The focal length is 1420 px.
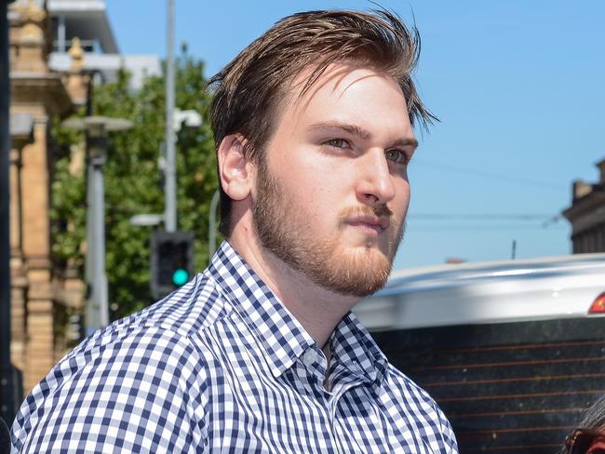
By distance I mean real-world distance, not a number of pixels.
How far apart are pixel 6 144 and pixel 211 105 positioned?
13412mm

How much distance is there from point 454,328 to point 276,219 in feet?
8.55

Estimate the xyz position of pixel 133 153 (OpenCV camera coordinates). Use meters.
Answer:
(-6.25, -2.74, 52.47)

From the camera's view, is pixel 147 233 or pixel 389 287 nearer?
pixel 389 287

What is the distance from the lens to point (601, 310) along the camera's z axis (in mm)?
4938

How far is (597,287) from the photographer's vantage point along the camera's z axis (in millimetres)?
4949

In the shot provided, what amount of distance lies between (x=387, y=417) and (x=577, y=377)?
2.34m

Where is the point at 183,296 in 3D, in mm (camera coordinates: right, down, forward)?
(-221, 129, 2643)

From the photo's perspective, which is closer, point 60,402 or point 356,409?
point 60,402

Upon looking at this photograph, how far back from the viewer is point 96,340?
2383 mm

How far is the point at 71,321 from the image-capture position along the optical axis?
6950 centimetres

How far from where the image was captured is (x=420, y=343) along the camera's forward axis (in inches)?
208

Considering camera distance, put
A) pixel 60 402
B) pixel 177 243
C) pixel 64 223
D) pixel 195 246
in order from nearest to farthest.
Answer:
1. pixel 60 402
2. pixel 177 243
3. pixel 195 246
4. pixel 64 223

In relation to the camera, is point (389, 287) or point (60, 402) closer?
point (60, 402)

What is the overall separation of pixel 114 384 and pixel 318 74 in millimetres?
726

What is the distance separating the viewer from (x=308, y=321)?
8.87 ft

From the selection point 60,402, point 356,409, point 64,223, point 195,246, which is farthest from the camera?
point 64,223

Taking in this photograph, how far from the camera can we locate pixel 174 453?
7.34 ft

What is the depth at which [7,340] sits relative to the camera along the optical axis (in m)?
16.4

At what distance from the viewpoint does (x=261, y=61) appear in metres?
2.73

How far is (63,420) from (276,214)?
0.64 m

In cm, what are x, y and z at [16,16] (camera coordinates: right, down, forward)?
(-1156, -852, 5725)

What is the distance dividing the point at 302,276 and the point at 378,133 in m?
0.30
